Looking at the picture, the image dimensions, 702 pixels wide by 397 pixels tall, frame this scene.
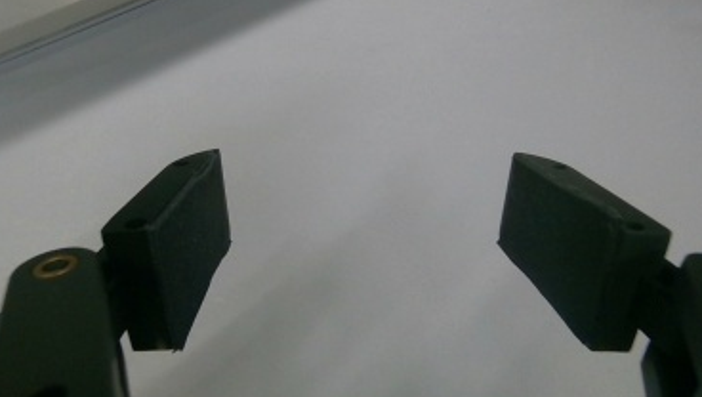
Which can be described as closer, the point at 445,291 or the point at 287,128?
the point at 445,291

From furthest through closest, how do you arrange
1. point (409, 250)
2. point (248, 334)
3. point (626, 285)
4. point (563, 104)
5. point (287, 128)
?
1. point (563, 104)
2. point (287, 128)
3. point (409, 250)
4. point (248, 334)
5. point (626, 285)

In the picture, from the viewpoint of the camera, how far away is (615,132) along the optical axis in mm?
195

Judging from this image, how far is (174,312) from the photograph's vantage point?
3.18 inches

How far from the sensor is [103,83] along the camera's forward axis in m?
0.18

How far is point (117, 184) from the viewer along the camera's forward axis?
0.514 ft

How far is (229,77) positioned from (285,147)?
47 millimetres

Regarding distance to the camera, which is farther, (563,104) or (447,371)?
(563,104)

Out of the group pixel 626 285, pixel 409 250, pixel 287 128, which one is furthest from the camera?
pixel 287 128

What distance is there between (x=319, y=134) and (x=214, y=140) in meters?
0.04

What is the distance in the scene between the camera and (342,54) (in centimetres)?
20.2

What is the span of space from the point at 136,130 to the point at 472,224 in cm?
14.2

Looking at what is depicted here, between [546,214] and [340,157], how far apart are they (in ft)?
0.32

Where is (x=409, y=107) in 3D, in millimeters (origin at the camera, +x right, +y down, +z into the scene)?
(26, -42, 190)

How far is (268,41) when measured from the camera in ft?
0.66

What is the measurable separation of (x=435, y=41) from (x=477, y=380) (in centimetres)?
15.9

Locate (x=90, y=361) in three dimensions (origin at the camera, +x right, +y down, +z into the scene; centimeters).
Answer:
(-3.4, 2.1, 5.3)

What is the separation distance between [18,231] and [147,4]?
0.13 metres

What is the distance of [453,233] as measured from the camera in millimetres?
162

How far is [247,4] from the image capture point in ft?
0.69

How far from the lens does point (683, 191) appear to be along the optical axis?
18.2cm

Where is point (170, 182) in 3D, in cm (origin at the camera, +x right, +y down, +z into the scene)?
(-3.9, -0.4, 8.8)

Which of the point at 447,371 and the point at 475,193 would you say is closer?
the point at 447,371
